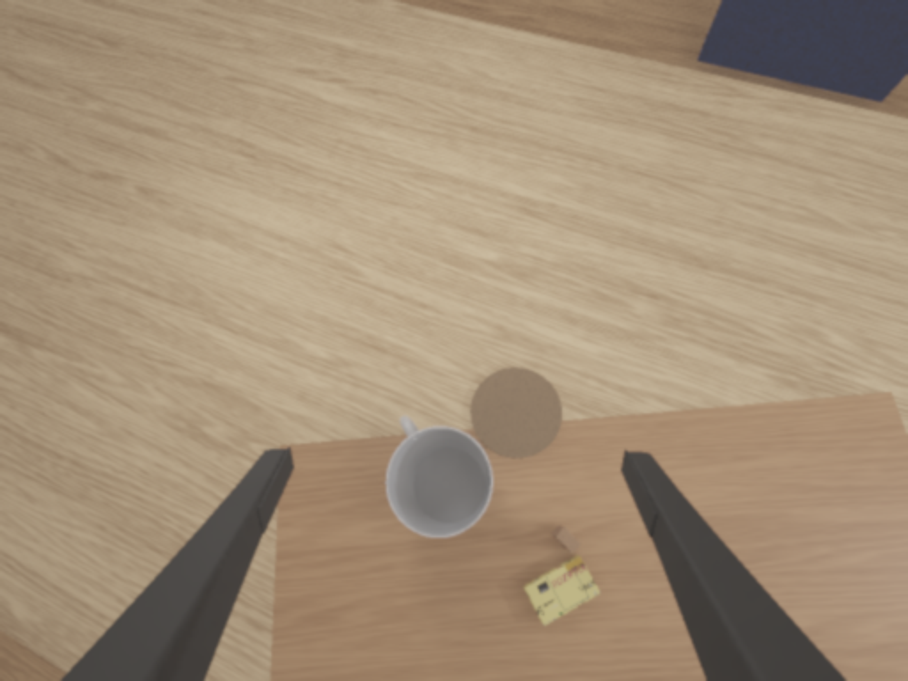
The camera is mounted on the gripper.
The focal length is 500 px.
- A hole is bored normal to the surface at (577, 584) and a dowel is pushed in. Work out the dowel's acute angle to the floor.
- 90°
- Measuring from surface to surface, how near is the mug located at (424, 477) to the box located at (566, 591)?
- 0.082 m
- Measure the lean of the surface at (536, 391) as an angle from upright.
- 90°
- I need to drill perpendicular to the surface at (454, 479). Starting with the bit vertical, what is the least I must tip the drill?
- 0°
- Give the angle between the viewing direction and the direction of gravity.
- 20°
